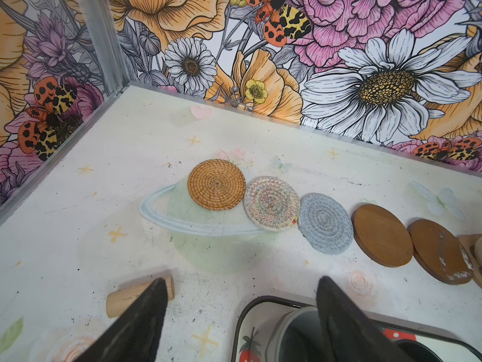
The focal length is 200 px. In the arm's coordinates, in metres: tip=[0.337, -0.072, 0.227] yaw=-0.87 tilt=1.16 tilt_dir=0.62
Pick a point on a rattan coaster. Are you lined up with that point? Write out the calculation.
Rattan coaster: pixel (216, 184)
Spot straight below the gripper: (212, 330)
Gap right in the picture ≈ -0.010 m
Gap up in the picture ≈ 0.206 m
Picture right, in the arm's axes = (cos(yaw), sin(yaw)) = (cos(-0.87), sin(-0.87)) = (0.645, -0.764)
Picture up, in the arm's axes = (-sin(yaw), cos(yaw)) = (0.764, 0.645)
Move = gap right · picture right + gap up · picture up = -0.010 · (0.645, -0.764) + 0.206 · (0.764, 0.645) = (0.151, 0.141) m
New position = tip + move = (0.337, -0.072) + (0.151, 0.141) = (0.488, 0.069) m
Distance to move = √(0.151² + 0.141²) = 0.207 m
Lined up (within 0.02 m)? 0.207 ≥ 0.02, so no
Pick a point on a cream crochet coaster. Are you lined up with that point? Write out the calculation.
Cream crochet coaster: pixel (271, 204)
Spot straight below the gripper: (212, 330)
Gap right in the picture ≈ 0.092 m
Gap up in the picture ≈ 0.175 m
Picture right, in the arm's axes = (cos(yaw), sin(yaw)) = (cos(-0.87), sin(-0.87)) = (0.645, -0.764)
Picture up, in the arm's axes = (-sin(yaw), cos(yaw)) = (0.764, 0.645)
Move = gap right · picture right + gap up · picture up = 0.092 · (0.645, -0.764) + 0.175 · (0.764, 0.645) = (0.193, 0.043) m
New position = tip + move = (0.337, -0.072) + (0.193, 0.043) = (0.530, -0.029) m
Distance to move = √(0.193² + 0.043²) = 0.198 m
Lined up (within 0.02 m)? 0.198 ≥ 0.02, so no
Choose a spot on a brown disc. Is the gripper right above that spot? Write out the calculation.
Brown disc: pixel (382, 234)
Spot straight below the gripper: (212, 330)
Gap right in the picture ≈ 0.296 m
Gap up in the picture ≈ 0.130 m
Picture right, in the arm's axes = (cos(yaw), sin(yaw)) = (cos(-0.87), sin(-0.87)) = (0.645, -0.764)
Picture up, in the arm's axes = (-sin(yaw), cos(yaw)) = (0.764, 0.645)
Move = gap right · picture right + gap up · picture up = 0.296 · (0.645, -0.764) + 0.130 · (0.764, 0.645) = (0.290, -0.142) m
New position = tip + move = (0.337, -0.072) + (0.290, -0.142) = (0.627, -0.214) m
Distance to move = √(0.290² + (-0.142)²) = 0.323 m
Lined up (within 0.02 m)? 0.323 ≥ 0.02, so no
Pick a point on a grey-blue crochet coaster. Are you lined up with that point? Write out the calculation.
Grey-blue crochet coaster: pixel (326, 223)
Spot straight below the gripper: (212, 330)
Gap right in the picture ≈ 0.191 m
Gap up in the picture ≈ 0.146 m
Picture right, in the arm's axes = (cos(yaw), sin(yaw)) = (cos(-0.87), sin(-0.87)) = (0.645, -0.764)
Picture up, in the arm's axes = (-sin(yaw), cos(yaw)) = (0.764, 0.645)
Move = gap right · picture right + gap up · picture up = 0.191 · (0.645, -0.764) + 0.146 · (0.764, 0.645) = (0.235, -0.052) m
New position = tip + move = (0.337, -0.072) + (0.235, -0.052) = (0.572, -0.124) m
Distance to move = √(0.235² + (-0.052)²) = 0.241 m
Lined up (within 0.02 m)? 0.241 ≥ 0.02, so no
